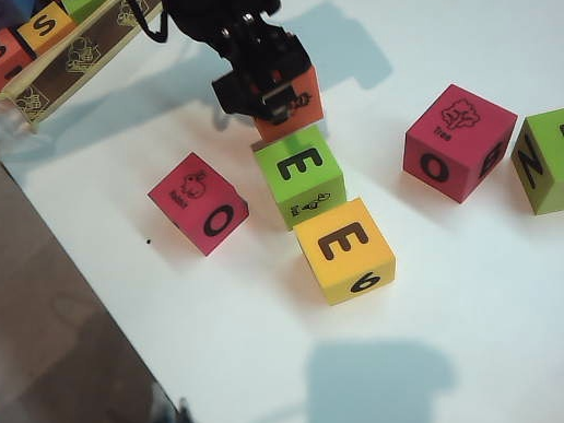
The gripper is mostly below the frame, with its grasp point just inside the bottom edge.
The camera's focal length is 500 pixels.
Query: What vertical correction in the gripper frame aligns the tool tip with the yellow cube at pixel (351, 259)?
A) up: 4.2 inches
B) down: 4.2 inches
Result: B
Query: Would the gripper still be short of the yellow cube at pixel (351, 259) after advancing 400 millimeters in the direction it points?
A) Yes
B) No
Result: B
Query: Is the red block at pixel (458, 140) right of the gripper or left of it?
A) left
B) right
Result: B
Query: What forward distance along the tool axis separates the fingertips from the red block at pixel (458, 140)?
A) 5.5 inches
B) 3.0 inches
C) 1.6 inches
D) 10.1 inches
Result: D
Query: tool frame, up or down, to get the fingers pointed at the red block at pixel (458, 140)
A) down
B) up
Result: A
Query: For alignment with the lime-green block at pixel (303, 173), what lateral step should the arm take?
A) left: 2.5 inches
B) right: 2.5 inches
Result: B
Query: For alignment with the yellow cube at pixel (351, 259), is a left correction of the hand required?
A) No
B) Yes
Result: A
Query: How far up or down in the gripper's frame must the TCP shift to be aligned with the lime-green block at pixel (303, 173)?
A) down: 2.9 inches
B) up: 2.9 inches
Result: A
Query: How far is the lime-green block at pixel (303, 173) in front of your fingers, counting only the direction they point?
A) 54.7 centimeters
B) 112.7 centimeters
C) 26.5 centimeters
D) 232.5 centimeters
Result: C
